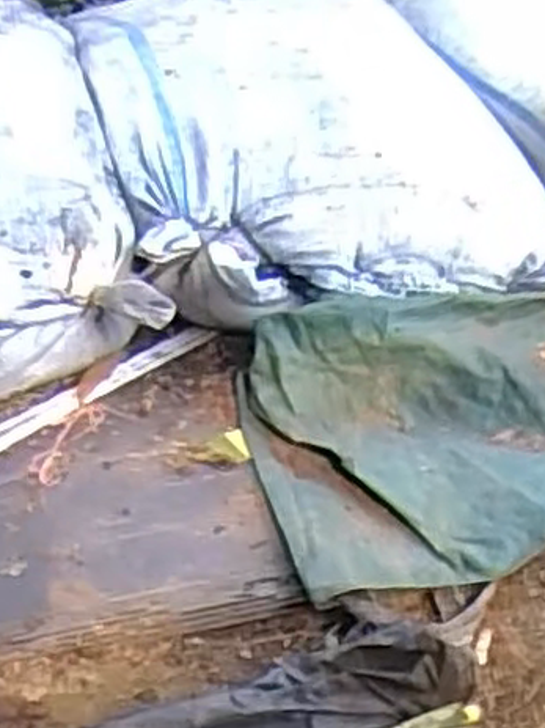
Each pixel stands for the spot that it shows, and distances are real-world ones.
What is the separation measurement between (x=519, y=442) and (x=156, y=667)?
372 mm

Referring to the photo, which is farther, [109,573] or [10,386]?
[10,386]

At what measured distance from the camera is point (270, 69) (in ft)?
3.922

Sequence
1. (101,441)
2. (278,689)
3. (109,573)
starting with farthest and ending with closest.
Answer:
1. (101,441)
2. (109,573)
3. (278,689)

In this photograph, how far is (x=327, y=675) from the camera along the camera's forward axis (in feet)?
2.268

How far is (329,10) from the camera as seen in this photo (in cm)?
132.2

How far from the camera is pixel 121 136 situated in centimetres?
111.8

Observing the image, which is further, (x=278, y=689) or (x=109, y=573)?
(x=109, y=573)

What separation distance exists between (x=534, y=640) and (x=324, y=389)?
29.6 centimetres

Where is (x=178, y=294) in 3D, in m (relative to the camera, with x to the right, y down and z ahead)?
(-0.089, -0.064, 1.053)

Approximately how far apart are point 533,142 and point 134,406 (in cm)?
49.7

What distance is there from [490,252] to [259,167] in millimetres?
239

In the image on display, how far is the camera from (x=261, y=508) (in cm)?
85.6

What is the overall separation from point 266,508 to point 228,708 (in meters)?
0.203

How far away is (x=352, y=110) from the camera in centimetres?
114.5

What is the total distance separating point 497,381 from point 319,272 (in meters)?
0.195

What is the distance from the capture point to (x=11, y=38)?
1197mm

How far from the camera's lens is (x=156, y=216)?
105.4 centimetres

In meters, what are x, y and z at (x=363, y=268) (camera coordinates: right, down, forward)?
(0.085, -0.087, 1.019)

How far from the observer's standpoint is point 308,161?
3.577 ft

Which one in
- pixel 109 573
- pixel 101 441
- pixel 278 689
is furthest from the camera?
pixel 101 441

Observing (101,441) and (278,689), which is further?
(101,441)

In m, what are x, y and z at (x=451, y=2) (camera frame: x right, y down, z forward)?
(0.233, -0.465, 1.457)
